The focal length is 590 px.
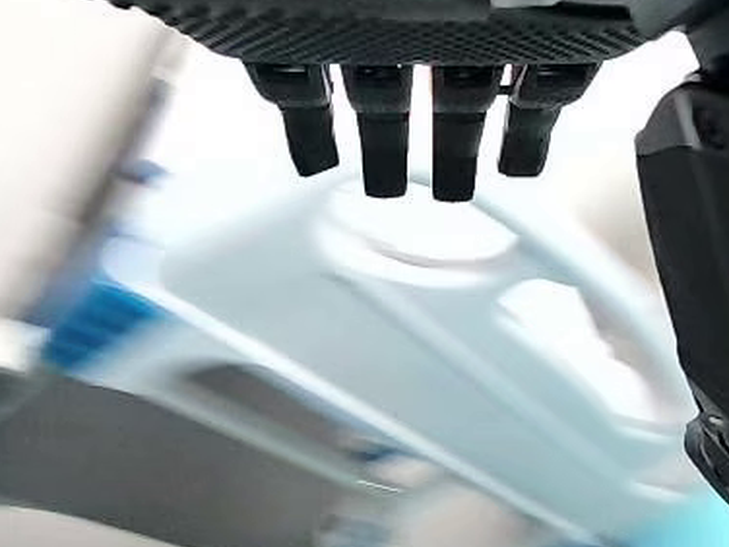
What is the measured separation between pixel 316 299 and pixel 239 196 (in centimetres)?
8.8

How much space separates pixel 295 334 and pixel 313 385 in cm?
5.6

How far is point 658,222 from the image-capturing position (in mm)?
69

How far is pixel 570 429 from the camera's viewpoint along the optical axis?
52.8cm

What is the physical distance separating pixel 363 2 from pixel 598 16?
2.8 centimetres

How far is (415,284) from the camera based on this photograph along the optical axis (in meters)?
0.403

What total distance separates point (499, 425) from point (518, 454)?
0.054 meters

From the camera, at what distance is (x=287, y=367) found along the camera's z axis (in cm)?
44.1

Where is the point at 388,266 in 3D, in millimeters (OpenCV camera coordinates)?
(17, -5, 398)

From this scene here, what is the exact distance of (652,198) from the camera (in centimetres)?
6.8

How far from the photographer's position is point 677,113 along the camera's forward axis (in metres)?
0.058

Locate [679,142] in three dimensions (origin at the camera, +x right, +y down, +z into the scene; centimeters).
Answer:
(3.4, -1.4, 5.9)

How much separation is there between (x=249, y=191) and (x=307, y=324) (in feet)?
0.355

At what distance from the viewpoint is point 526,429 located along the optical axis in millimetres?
520

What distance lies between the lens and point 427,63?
0.081m

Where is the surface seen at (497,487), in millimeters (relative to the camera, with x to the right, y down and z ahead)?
(132, 212, 575)

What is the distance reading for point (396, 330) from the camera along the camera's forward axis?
0.427 meters
